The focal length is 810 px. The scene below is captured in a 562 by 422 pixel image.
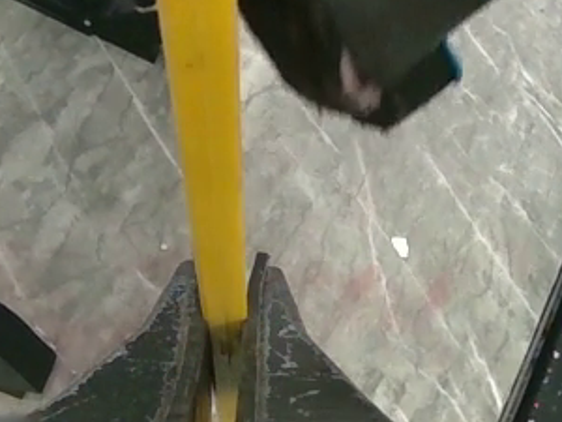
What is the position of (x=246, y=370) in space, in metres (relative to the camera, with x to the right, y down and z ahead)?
(-0.004, 0.018, 0.094)

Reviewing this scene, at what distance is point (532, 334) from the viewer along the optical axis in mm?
362

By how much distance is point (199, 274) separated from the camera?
102 mm

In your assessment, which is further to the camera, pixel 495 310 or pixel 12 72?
pixel 495 310

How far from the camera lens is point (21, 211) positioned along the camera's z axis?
0.277 m

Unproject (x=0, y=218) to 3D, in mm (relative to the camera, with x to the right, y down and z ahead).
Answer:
(-95, 2, 273)

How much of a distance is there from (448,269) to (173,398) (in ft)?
0.934

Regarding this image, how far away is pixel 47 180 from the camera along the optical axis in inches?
11.32

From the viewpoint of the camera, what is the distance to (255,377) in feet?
0.302

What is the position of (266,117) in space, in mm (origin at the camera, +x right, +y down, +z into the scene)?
(-6, -41, 351)

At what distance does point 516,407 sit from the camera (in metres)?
0.336

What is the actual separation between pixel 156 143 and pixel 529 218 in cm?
19.3

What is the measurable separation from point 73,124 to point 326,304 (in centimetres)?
11.9

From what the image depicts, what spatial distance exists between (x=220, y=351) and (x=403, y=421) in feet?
0.737

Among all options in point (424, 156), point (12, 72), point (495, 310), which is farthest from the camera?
point (424, 156)

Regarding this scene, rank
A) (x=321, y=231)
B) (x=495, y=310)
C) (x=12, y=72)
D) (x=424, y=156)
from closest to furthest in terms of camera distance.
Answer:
(x=12, y=72)
(x=321, y=231)
(x=495, y=310)
(x=424, y=156)

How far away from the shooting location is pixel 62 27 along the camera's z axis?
1.060 ft

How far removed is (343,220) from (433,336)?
6.0 centimetres

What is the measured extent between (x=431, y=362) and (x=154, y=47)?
17.2 cm

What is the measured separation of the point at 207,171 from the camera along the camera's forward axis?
0.084m

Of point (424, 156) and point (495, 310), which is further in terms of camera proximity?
point (424, 156)

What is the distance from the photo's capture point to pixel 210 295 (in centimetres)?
10.4
